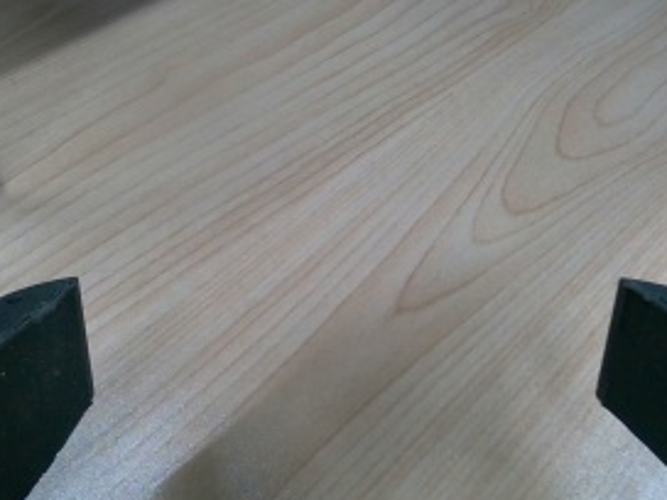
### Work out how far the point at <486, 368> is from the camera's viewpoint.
The depth is 16.5 centimetres.

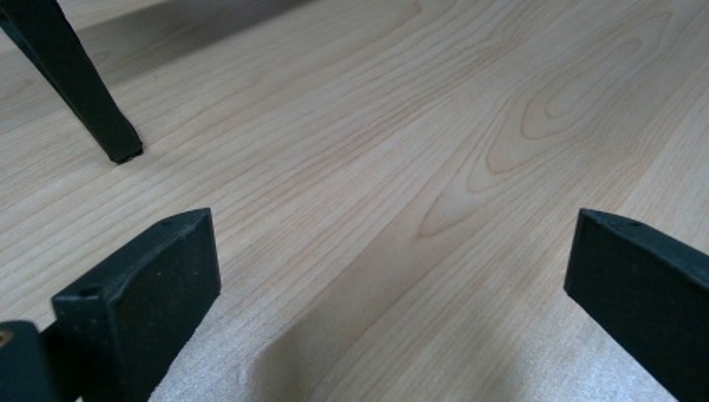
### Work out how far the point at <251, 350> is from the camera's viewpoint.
The depth is 14.4 centimetres.

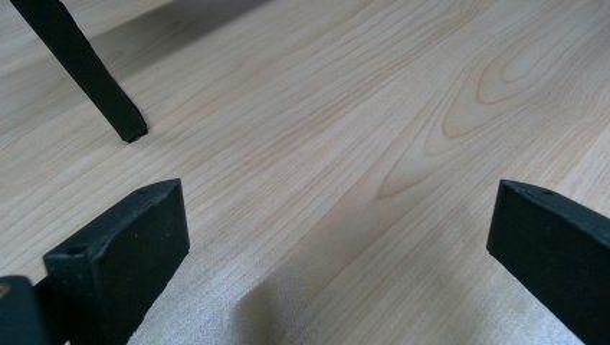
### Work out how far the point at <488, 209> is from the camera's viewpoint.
The depth is 16.2 centimetres.

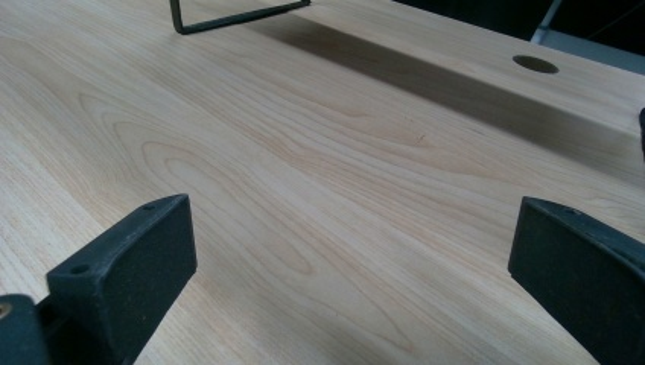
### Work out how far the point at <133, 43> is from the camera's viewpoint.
The depth is 39.0 centimetres.

